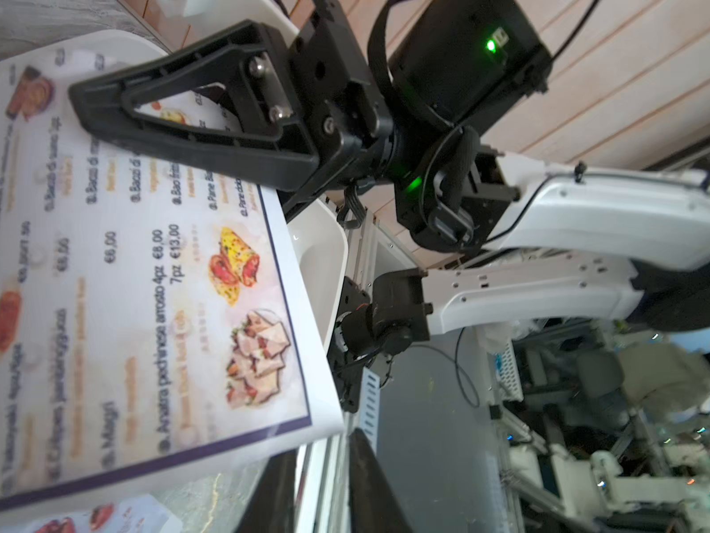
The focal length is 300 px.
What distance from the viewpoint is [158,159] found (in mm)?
101

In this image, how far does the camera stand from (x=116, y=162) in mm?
93

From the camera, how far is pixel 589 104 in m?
0.512

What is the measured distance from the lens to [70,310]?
75 millimetres

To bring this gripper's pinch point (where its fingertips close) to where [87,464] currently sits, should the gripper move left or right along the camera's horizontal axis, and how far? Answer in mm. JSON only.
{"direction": "left", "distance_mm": 58}

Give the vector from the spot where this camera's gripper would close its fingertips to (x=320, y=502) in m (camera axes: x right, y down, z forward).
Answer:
(-0.028, 0.190, 0.226)

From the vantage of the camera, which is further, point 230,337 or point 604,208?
point 604,208

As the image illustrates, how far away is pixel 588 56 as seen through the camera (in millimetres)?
473

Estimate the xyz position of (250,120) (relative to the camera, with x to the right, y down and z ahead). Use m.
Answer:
(-0.046, -0.060, 0.127)

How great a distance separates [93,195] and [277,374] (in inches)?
3.17

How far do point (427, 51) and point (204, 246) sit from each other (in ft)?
0.450

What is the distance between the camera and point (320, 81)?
130 mm

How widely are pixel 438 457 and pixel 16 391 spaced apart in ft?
1.829

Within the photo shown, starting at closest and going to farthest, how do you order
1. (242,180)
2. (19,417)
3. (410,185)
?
(19,417) < (242,180) < (410,185)

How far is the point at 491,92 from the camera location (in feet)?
0.526

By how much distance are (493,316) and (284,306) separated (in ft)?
1.005

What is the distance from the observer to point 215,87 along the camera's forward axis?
13.0 cm

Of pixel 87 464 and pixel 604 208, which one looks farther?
pixel 604 208

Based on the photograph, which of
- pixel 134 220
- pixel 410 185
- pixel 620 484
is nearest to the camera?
pixel 134 220

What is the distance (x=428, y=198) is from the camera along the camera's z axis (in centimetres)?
18.5

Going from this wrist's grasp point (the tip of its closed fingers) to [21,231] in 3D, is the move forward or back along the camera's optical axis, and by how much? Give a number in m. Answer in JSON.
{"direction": "back", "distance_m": 0.017}

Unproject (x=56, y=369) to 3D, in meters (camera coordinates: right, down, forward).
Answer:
(-0.079, 0.025, 0.070)

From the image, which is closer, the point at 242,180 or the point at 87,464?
the point at 87,464

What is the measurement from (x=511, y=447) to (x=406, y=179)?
29.41 inches

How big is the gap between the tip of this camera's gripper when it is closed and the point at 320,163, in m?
0.100

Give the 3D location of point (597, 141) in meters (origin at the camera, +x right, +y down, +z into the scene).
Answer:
(0.394, -0.193, 0.543)

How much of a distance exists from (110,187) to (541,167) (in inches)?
10.38
